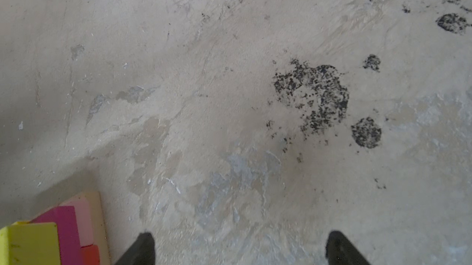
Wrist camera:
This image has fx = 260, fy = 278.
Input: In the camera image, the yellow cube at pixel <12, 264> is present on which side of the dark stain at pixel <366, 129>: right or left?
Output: Left
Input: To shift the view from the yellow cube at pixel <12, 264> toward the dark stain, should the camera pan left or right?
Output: Right
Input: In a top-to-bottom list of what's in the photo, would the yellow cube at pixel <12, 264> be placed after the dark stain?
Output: Yes
